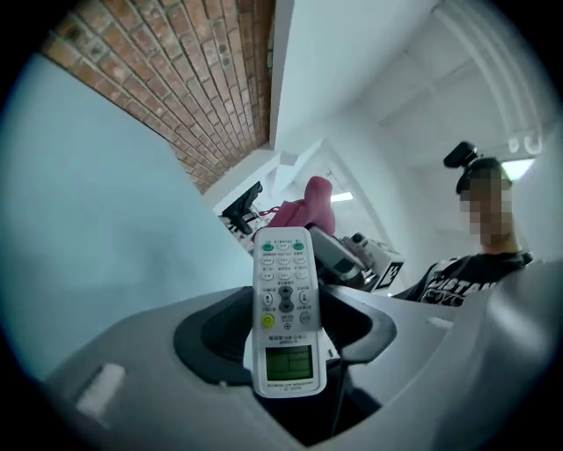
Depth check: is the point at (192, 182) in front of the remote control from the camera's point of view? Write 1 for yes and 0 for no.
0
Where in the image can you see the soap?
Can't see any soap.
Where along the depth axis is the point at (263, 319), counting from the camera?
90mm.
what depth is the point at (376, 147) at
1629mm.
